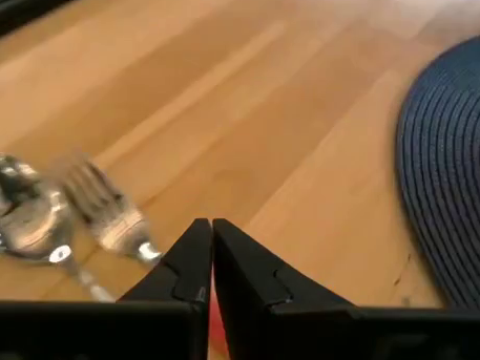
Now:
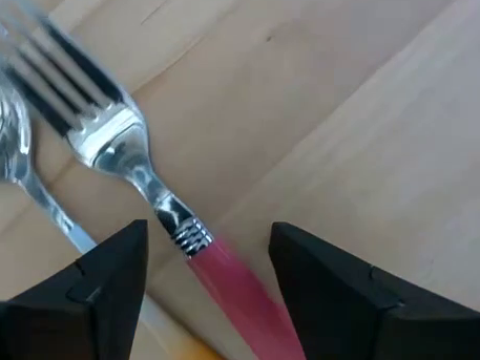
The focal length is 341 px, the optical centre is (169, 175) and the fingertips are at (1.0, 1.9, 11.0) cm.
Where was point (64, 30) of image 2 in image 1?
[100, 168]
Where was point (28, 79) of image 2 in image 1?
[75, 194]
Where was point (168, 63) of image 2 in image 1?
[158, 190]
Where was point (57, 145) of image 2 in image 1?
[86, 239]
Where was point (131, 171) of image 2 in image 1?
[138, 251]
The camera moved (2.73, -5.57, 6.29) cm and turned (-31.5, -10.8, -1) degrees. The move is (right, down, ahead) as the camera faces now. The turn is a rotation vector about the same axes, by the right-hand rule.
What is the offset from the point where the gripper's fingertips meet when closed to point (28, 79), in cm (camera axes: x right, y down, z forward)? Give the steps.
Same point in image 1: (75, 194)
Lens distortion: small
Without the rotation = (75, 194) rotated by (31.5, 10.8, 1) degrees = (137, -8)
Disparity in x = 137 - 28 = 109 px
Pixels from centre = 137 - 169 = -32 px
Depth = (focal length × move right - pixels from centre × move ahead) / disparity = (341 × 2.73 - (-32) × 6.29) / 109 = (930.93 - (-201.28)) / 109 = 1132.21 / 109 = 10.4 cm
Right of the camera = (x - centre x) × depth / focal length = (28 - 169) × 10.4 / 341 = -4.3 cm
Down from the camera = (y - centre y) × depth / focal length = (79 - 175) × 10.4 / 341 = -2.9 cm
Offset = (right, down, depth) - fingertips = (-4.3, -2.9, 10.4) - (1.0, 1.9, 11.0) = (-5.3, -4.8, -0.6) cm
Would closing now pinch that exact spot? no
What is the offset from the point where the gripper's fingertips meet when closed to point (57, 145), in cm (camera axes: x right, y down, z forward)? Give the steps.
Same point in image 1: (86, 239)
Lens distortion: small
Without the rotation = (86, 239) rotated by (31.5, 10.8, 1) degrees = (151, 44)
Disparity in y = 44 - 145 = -101 px
Pixels from centre = 44 - 175 = -131 px
Depth = (focal length × move down - pixels from centre × move ahead) / disparity = (341 × (-5.57) - (-131) × 6.29) / (-101) = (-1899.37 - (-823.99)) / (-101) = -1075.38 / (-101) = 10.6 cm
Right of the camera = (x - centre x) × depth / focal length = (57 - 169) × 10.6 / 341 = -3.5 cm
Down from the camera = (y - centre y) × depth / focal length = (145 - 175) × 10.6 / 341 = -0.9 cm
Offset = (right, down, depth) - fingertips = (-3.5, -0.9, 10.6) - (1.0, 1.9, 11.0) = (-4.5, -2.8, -0.4) cm
Would closing now pinch that exact spot? no
